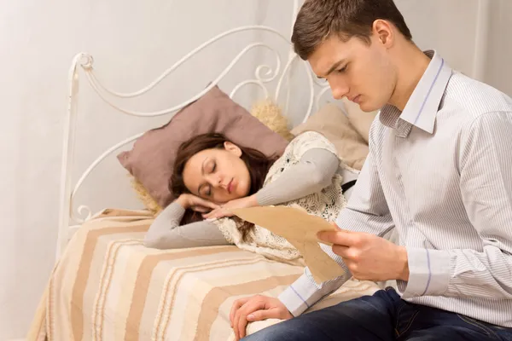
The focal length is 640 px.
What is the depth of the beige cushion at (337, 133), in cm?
226.6
